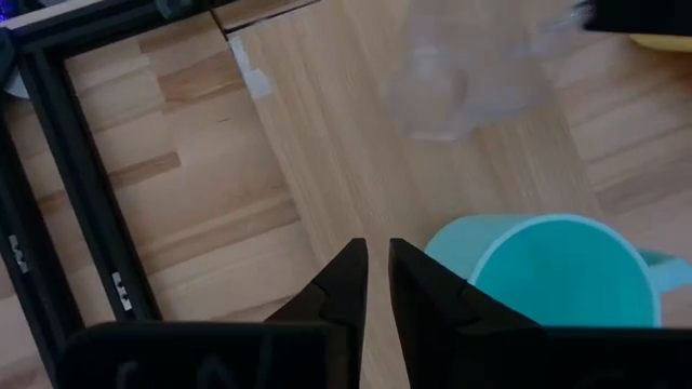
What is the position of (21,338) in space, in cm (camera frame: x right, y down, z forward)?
(-23.9, 10.2, 25.3)

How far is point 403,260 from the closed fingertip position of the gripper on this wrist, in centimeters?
2.2

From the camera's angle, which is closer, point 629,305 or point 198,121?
point 629,305

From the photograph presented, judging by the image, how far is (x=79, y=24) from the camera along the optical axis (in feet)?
0.820

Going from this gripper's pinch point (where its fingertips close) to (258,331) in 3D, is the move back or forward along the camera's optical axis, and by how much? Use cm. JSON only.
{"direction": "back", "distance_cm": 7.4}

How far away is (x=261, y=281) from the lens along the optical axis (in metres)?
0.269

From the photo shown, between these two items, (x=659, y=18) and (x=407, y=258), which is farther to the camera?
(x=659, y=18)

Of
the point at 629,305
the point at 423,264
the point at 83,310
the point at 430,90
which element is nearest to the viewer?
the point at 423,264

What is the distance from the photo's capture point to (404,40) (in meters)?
0.235

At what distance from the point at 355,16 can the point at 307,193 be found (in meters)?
0.123

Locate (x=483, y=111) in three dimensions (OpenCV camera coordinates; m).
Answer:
(0.093, -0.059, 0.239)

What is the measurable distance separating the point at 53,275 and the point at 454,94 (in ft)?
1.025

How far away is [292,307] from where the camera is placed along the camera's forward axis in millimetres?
65

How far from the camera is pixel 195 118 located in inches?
10.57

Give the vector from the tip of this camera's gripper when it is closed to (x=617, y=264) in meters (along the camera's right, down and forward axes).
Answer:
(0.110, 0.010, 0.045)

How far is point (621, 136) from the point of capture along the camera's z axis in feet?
0.948

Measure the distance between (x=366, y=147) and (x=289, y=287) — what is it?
0.123 metres

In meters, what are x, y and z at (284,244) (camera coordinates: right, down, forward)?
(-0.049, 0.036, 0.270)

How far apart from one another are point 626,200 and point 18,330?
0.483 metres

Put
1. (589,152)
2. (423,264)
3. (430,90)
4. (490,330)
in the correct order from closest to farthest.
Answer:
(490,330), (423,264), (430,90), (589,152)

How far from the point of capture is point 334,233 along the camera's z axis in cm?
23.0

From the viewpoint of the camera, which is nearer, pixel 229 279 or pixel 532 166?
pixel 532 166

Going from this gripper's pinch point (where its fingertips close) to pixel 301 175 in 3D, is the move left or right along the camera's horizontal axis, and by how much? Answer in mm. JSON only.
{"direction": "left", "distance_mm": 41}

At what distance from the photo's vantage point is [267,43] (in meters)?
0.229

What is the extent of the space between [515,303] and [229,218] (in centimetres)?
21.0

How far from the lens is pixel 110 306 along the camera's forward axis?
26.0 centimetres

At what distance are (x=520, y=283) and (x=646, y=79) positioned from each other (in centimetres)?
22.0
